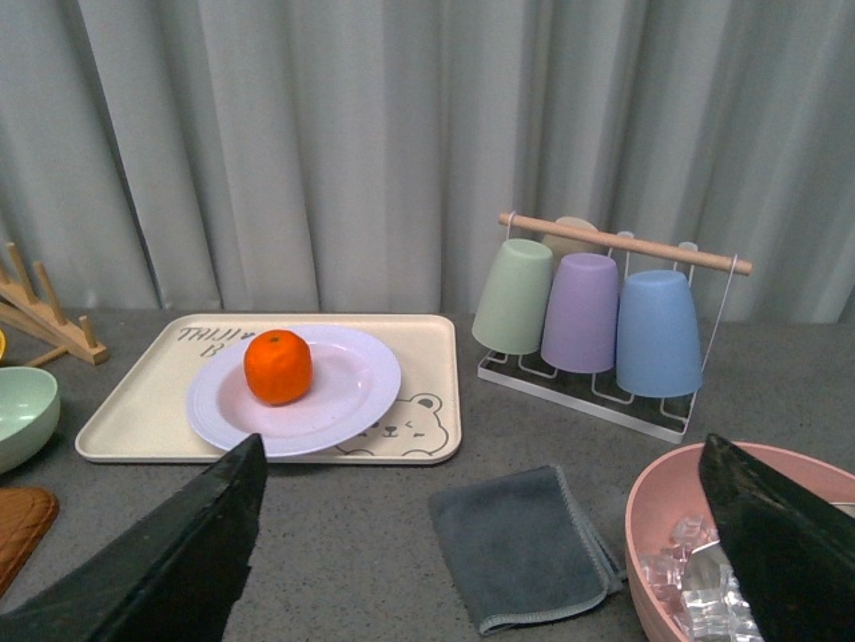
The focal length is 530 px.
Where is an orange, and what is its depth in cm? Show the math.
Position in the image: (277, 357)
Opposite edges: (270, 330), (285, 403)
Size in the image = √((285 − 270)² + (403 − 330)²) = 75 px
Actual size ≈ 8.0 cm
Depth = focal length × actual size / size in the image = 530 × 8.0 / 75 = 56.5 cm
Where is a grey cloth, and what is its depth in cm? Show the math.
Position in the image: (527, 558)
Opposite edges: (450, 569), (594, 528)
Size in the image = √((594 − 450)² + (569 − 528)²) = 150 px
Actual size ≈ 12.3 cm
Depth = focal length × actual size / size in the image = 530 × 12.3 / 150 = 43.5 cm
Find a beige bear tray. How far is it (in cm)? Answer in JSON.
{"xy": [140, 427], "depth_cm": 56.0}
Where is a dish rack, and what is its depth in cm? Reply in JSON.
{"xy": [595, 395], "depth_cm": 59.0}
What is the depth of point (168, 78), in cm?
62.5
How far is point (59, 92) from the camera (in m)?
0.620
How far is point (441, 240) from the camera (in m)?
0.750
